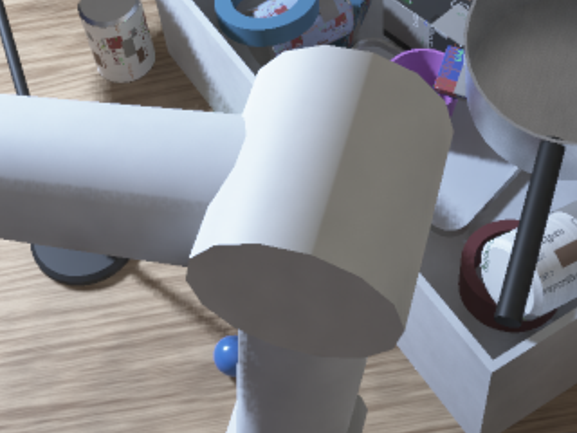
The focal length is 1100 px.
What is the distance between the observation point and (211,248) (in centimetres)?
47.8

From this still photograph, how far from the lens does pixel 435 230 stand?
45.97 inches

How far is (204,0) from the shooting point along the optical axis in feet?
4.252

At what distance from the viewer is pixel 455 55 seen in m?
1.128

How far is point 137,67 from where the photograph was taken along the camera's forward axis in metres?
1.298

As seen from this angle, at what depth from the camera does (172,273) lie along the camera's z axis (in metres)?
1.173

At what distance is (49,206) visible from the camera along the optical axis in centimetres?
53.9

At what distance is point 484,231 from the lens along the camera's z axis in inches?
43.87
